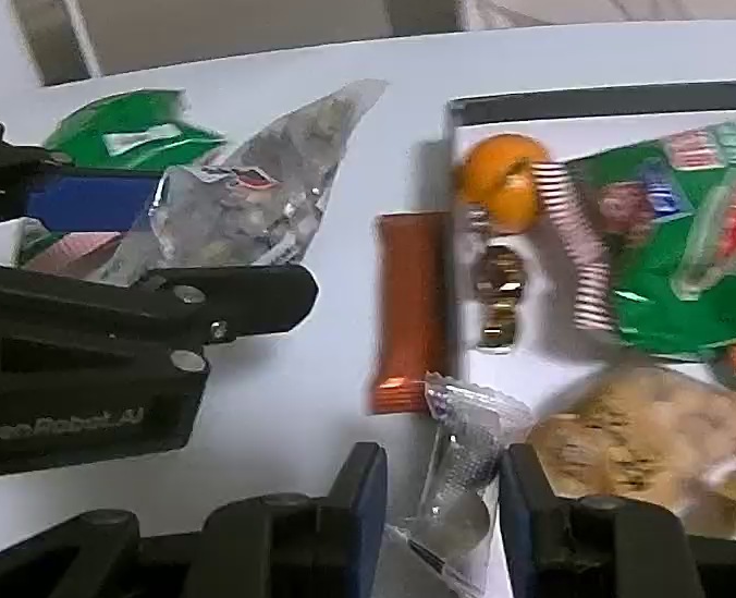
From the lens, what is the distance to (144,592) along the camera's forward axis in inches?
3.37

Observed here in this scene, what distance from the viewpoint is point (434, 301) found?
32.4cm

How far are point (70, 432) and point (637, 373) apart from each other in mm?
175

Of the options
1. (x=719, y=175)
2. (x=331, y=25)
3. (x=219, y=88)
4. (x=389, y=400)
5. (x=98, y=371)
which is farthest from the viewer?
(x=331, y=25)

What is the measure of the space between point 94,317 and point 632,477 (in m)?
0.146

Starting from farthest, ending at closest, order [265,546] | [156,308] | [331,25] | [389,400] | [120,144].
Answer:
1. [331,25]
2. [120,144]
3. [389,400]
4. [156,308]
5. [265,546]

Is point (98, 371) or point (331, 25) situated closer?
point (98, 371)

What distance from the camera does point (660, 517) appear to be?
9.1 centimetres

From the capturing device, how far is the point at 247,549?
84 mm

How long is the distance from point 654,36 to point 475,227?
0.252 metres

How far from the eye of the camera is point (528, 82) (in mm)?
466

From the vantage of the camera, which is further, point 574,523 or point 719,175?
point 719,175

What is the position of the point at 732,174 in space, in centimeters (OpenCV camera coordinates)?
(12.3, -4.2, 25.7)

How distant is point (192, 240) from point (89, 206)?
0.125 feet

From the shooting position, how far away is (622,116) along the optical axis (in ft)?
1.217

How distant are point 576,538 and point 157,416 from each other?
3.23 inches

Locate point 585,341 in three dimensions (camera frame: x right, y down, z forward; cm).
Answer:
(8.2, 1.6, 30.4)

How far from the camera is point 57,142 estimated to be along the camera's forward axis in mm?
382

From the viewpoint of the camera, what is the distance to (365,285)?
0.356 m

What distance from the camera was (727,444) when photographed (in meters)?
0.227

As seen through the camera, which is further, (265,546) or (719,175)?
(719,175)

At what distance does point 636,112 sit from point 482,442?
0.884 ft

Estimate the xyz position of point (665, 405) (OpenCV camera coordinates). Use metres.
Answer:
(0.091, 0.033, 0.239)
